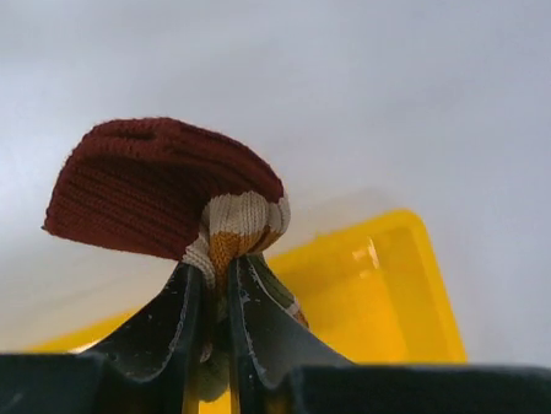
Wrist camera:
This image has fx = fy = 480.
**Question:** Give me the range from the camera to pixel 36,199. In centimetres, please.
**Answer:** Around 33.9 cm.

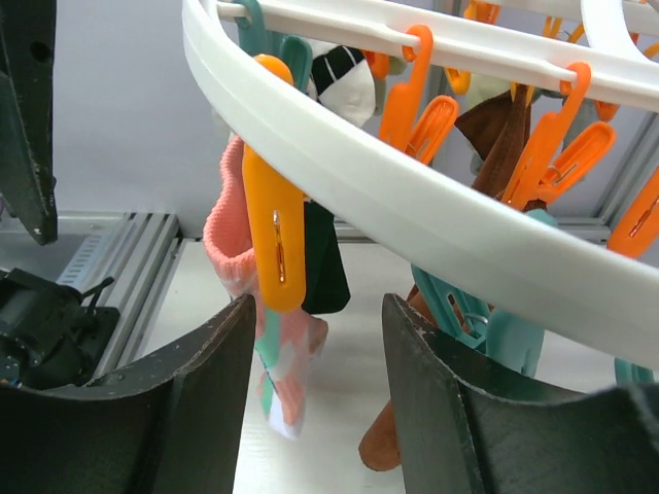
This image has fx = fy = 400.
**Question:** Give me the range from the camera to pixel 444,263. In centimetres, please.
**Answer:** Around 8.6 cm.

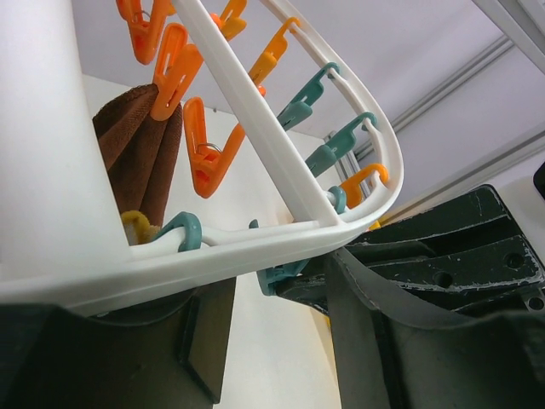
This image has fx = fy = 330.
**Question:** Give me the range from the camera to pixel 490,36. In centimetres, please.
**Answer:** Around 77.8 cm.

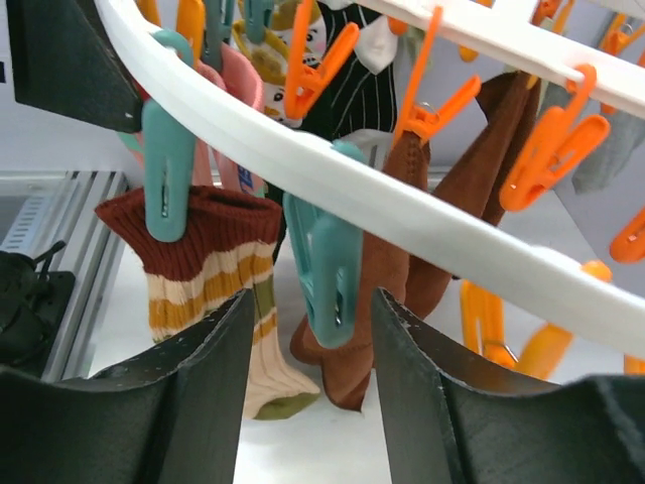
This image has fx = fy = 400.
**Question:** Give me the range from the camera to pixel 96,146. In centimetres, please.
**Answer:** Around 62.3 cm.

